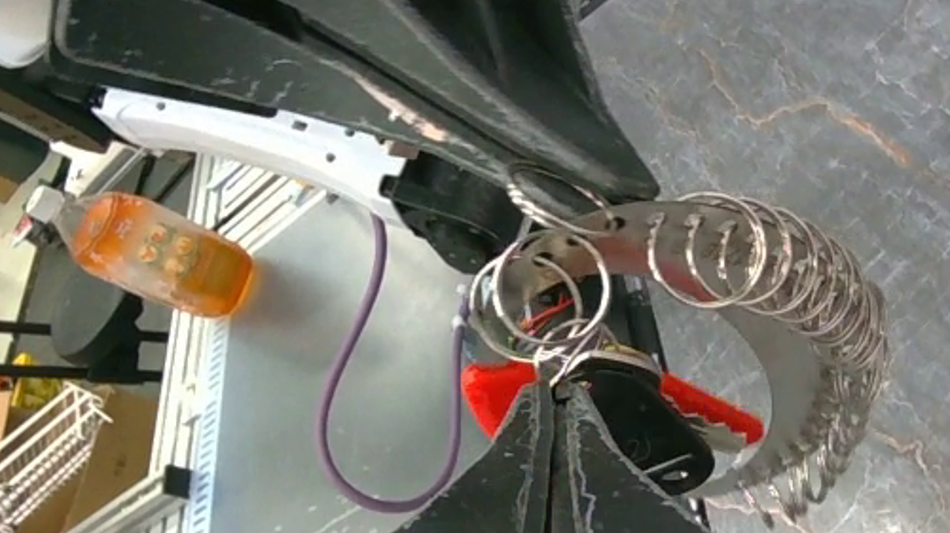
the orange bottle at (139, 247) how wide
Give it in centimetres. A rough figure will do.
about 8 centimetres
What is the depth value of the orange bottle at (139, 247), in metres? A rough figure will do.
about 0.76 metres
